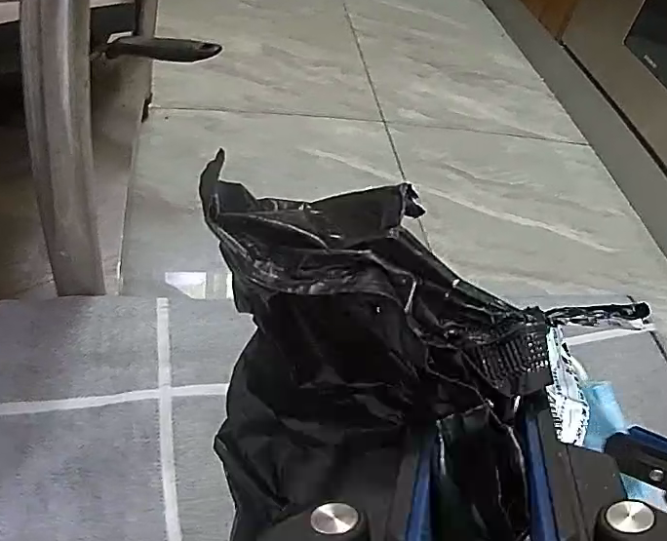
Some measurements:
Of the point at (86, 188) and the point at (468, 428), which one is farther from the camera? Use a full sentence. Seen from the camera, of the point at (468, 428) and the point at (86, 188) the further one is the point at (86, 188).
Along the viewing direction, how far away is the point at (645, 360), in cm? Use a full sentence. The distance from the camera to the point at (645, 360) is 42.6 centimetres.
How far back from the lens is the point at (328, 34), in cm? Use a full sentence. The z-distance from the camera to the point at (328, 34) is 122.9 centimetres.
